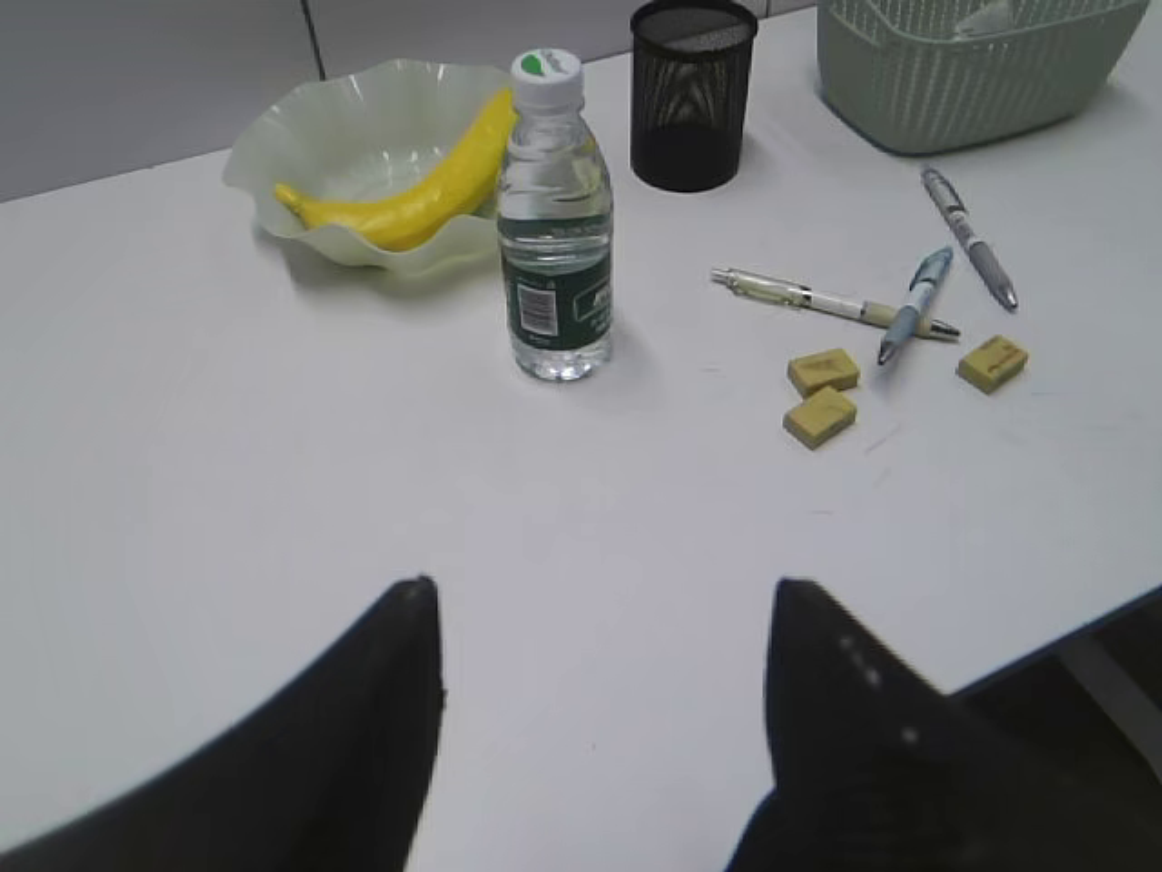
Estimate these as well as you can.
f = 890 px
Input: What size is the bottle at (554, 198) along its longest edge? (in inches)
Output: 7
Input: Which is farther from the spot the photo was taken from, the grey pen at (937, 186) or the bottle at (554, 198)?
Output: grey pen
Input: What's the distance to the white-green cap at (547, 73) from the camera position? (in inches)
Output: 15
Input: Would a ruler show the bottle at (554, 198) as wider than 4 in? Yes or no?
Output: No
